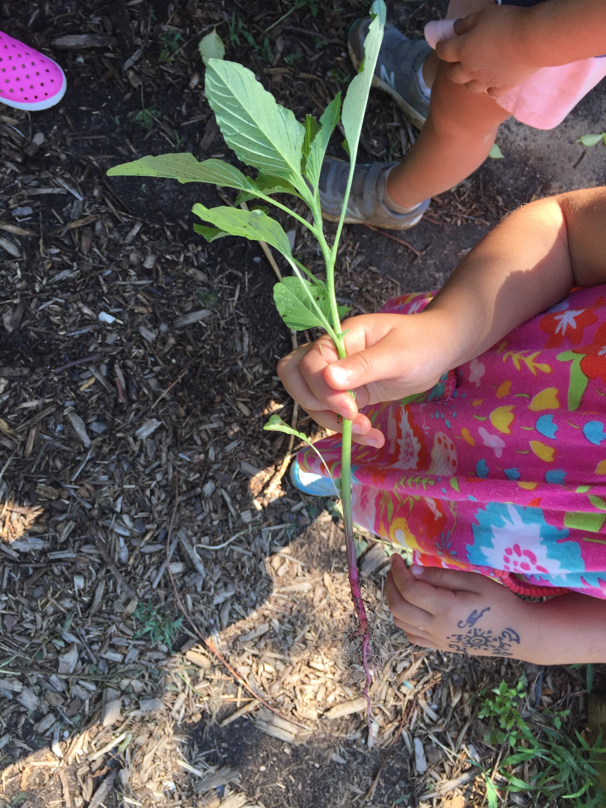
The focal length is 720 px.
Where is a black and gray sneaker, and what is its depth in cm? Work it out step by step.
Location: (363, 195)
Endpoints: (320, 176), (418, 220)
Size in pixels = √((418 - 320)² + (220 - 176)²) = 107 px
Physical size ≈ 12.3 cm
Depth = focal length × physical size / size in pixels = 720 × 12.3 / 107 = 82.8 cm
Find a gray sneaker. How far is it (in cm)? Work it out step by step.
Location: (395, 67)
Endpoints: (362, 19), (427, 116)
Size in pixels = √((427 - 362)² + (116 - 19)²) = 117 px
Physical size ≈ 13.4 cm
Depth = focal length × physical size / size in pixels = 720 × 13.4 / 117 = 82.5 cm
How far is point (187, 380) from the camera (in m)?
0.782
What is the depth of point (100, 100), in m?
0.771
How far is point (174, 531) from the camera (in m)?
0.771
